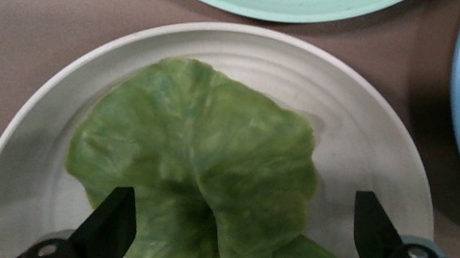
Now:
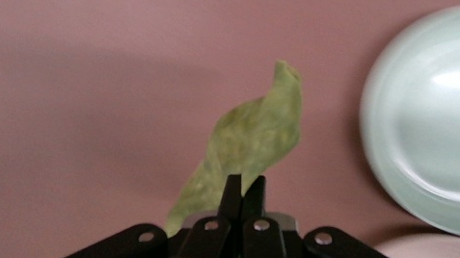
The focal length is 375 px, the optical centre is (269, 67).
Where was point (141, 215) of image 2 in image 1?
out of view
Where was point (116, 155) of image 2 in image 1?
out of view
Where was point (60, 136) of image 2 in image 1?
out of view
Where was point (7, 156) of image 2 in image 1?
out of view
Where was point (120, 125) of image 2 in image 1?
out of view
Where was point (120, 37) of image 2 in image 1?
out of view
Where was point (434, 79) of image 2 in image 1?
out of view
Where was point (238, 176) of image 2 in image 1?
on the gripper
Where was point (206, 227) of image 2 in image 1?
on the gripper
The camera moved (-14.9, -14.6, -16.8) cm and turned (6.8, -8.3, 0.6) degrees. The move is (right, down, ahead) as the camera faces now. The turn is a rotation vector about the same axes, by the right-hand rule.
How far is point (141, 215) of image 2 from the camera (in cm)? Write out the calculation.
Match in image 1: out of view, so can't triangulate
Estimated depth: about 36.3 cm
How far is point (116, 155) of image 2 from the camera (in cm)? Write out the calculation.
Match in image 1: out of view, so can't triangulate
Estimated depth: about 36.4 cm
